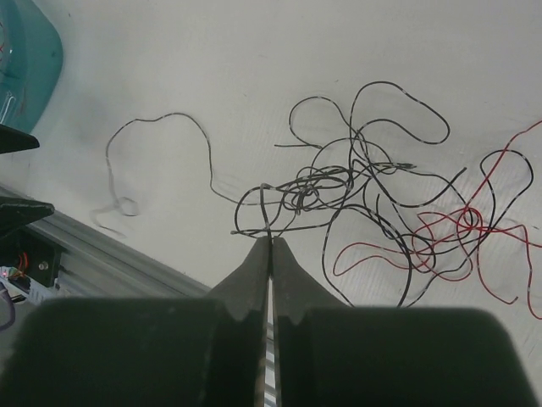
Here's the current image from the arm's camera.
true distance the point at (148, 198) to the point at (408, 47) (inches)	13.5
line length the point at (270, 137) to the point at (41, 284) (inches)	17.7
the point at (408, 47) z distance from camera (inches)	12.4
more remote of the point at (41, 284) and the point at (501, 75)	point at (41, 284)
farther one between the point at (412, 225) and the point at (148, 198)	point at (148, 198)
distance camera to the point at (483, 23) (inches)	11.6
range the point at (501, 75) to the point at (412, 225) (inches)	6.0
